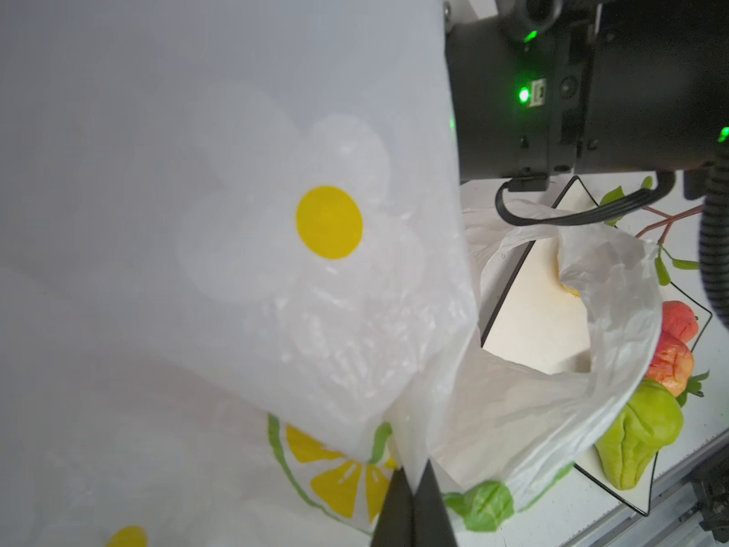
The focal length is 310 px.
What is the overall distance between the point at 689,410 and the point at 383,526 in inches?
17.21

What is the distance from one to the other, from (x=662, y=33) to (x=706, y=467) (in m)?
0.435

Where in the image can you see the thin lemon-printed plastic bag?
(218,332)

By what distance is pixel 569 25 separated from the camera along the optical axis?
0.303 ft

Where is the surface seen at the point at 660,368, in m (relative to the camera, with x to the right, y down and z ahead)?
(0.276, 0.082, 0.254)

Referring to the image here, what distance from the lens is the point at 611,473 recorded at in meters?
0.252

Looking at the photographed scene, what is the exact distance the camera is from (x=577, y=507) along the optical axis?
25.0cm

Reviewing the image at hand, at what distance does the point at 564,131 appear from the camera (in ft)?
0.339

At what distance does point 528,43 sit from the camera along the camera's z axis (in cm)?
9.8

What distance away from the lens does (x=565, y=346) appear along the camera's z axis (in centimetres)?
27.3

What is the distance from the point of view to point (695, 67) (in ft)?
0.263

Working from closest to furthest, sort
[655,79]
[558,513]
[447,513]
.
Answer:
1. [447,513]
2. [655,79]
3. [558,513]

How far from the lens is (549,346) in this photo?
0.886ft

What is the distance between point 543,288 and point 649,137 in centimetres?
21.0

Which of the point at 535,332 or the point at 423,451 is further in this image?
the point at 535,332

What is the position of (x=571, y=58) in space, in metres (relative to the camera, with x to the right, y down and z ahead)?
(0.066, -0.064, 0.094)

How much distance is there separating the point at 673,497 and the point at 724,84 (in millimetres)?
398

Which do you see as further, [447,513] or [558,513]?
[558,513]
